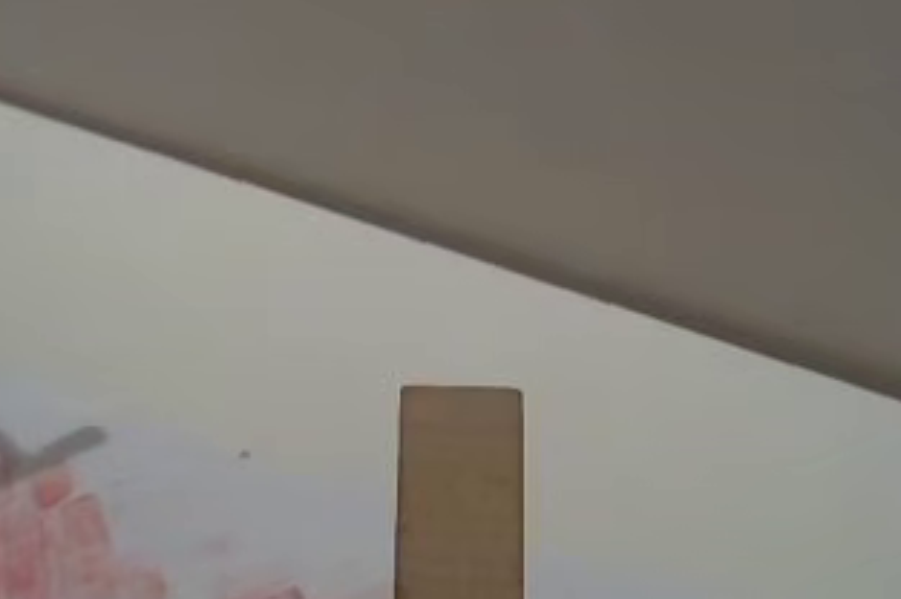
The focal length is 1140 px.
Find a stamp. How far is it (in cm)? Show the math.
Location: (462, 542)
Edges: (395, 555), (525, 555)
Apparent span = 525 − 395 = 130 px
True span ≈ 1.8 cm
Distance from the camera = focal length × true span ÷ apparent span = 1140 × 1.8 ÷ 130 = 15.8 cm
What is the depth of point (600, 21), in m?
0.348
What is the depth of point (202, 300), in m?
0.395
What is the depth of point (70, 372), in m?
0.375
